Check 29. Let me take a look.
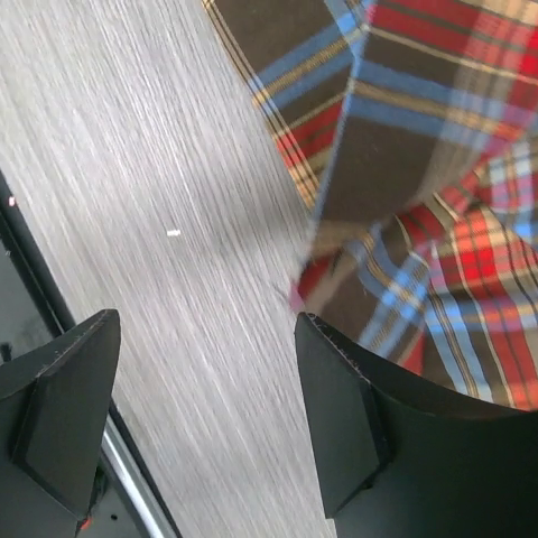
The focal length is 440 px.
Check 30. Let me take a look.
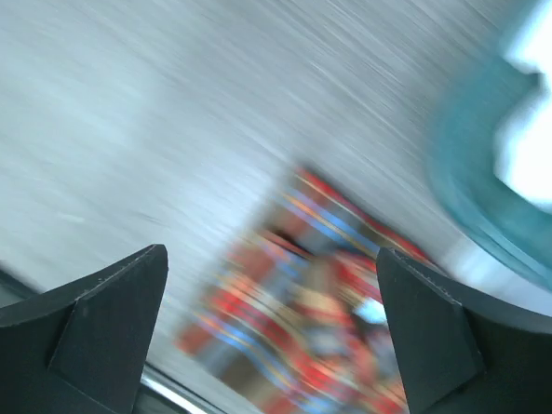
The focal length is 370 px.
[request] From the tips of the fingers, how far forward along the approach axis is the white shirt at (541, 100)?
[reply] 210 mm or so.
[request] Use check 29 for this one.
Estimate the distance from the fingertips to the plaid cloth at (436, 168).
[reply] About 118 mm from the plaid cloth at (436, 168).
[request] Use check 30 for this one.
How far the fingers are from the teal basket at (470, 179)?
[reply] My estimate: 292 mm.
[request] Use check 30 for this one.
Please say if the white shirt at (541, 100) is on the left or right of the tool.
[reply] Hmm, right.
